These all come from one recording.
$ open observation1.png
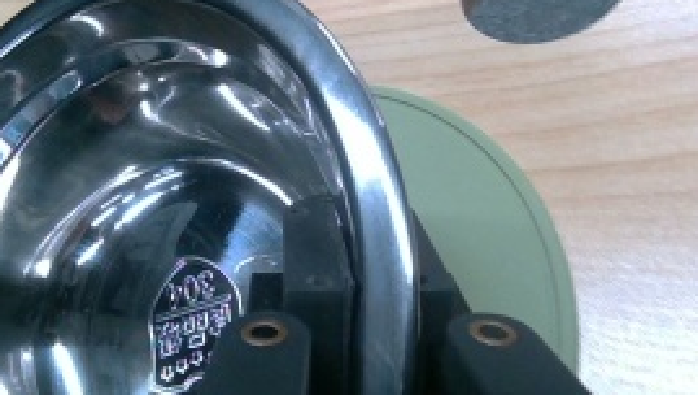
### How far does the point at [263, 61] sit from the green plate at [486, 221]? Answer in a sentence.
I'd say 2.9 inches.

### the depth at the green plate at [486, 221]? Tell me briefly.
Estimated at 6.0 inches.

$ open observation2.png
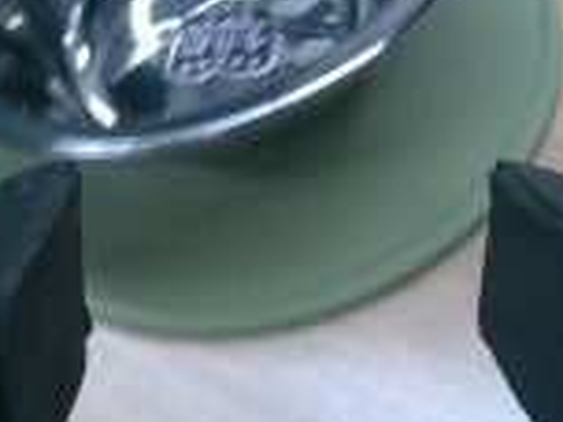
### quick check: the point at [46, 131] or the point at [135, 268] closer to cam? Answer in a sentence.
The point at [46, 131] is closer.

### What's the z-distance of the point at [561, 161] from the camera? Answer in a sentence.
I'd estimate 7.1 inches.

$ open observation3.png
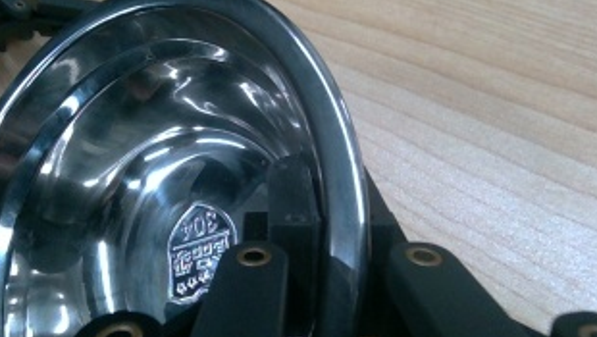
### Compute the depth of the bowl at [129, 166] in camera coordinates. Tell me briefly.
7.0 inches, roughly.

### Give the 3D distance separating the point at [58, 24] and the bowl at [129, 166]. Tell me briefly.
Just about 4.1 inches.

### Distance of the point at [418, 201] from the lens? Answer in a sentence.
I'd say 5.6 inches.

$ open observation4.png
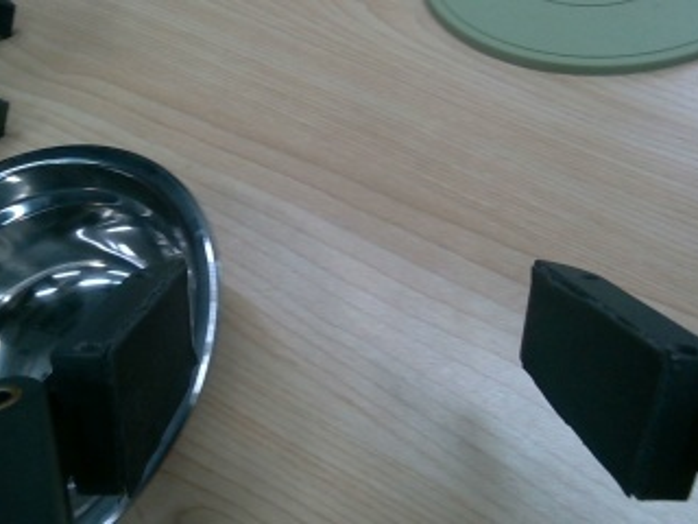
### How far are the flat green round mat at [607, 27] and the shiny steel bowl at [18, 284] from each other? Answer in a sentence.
It's about 10.5 inches.

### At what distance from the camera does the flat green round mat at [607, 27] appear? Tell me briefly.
8.4 inches.

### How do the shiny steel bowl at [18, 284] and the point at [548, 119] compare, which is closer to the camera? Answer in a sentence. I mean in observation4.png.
It's the shiny steel bowl at [18, 284].

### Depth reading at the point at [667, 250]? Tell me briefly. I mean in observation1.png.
5.5 inches.

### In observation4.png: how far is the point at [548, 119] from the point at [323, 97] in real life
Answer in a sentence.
The distance is about 3.8 inches.

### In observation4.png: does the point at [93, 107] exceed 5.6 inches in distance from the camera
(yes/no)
yes

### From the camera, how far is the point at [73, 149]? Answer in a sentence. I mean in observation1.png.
The camera is 6.8 inches from the point at [73, 149].

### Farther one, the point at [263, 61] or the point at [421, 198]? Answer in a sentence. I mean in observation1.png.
The point at [421, 198] is farther.

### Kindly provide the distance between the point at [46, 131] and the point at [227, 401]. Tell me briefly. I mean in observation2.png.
approx 2.6 inches

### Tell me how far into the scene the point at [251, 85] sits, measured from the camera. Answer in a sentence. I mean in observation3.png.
Its depth is about 5.7 inches.

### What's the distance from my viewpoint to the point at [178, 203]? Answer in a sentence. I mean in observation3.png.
I'd say 6.7 inches.

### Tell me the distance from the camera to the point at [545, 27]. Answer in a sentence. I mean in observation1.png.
I'd estimate 7.2 inches.

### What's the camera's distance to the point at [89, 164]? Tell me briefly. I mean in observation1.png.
6.9 inches from the camera.

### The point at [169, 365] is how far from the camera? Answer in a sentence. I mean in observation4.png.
It's 3.2 inches away.

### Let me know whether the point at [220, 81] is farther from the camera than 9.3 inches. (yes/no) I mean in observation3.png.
no

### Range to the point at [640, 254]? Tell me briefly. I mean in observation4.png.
About 6.5 inches from the camera.

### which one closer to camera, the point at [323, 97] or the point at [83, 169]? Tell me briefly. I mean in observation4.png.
Going with the point at [83, 169].

